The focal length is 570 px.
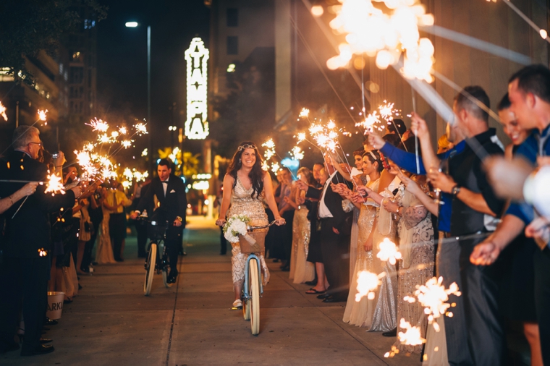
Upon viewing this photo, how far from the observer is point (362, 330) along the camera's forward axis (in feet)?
23.1

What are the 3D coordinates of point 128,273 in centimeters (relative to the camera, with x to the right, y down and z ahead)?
(-337, 207, 1305)

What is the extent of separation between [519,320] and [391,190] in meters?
3.23

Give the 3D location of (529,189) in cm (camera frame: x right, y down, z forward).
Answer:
(142, 3, 316)

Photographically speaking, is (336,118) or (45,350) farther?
(336,118)

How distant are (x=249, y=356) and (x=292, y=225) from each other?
7426mm

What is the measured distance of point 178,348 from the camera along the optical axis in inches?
243

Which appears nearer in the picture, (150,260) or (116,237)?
(150,260)

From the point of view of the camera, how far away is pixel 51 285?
8.30 m

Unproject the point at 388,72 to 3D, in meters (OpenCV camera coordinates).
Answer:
(2.29, -2.22, 11.41)

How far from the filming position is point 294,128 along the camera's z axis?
864 inches

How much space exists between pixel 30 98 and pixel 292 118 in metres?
32.9

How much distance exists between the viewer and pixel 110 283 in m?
11.3

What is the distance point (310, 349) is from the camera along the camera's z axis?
20.0 ft

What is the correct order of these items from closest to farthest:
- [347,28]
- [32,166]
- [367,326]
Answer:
[347,28] < [32,166] < [367,326]

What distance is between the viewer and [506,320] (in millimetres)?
6133

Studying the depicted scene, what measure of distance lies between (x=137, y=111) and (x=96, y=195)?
14.9 metres

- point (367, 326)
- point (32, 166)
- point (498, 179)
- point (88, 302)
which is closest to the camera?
point (498, 179)

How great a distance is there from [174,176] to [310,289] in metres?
3.74

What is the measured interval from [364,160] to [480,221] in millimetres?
3815

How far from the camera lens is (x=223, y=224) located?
24.8ft

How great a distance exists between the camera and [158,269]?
10.6 meters

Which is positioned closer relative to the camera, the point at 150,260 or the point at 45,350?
the point at 45,350
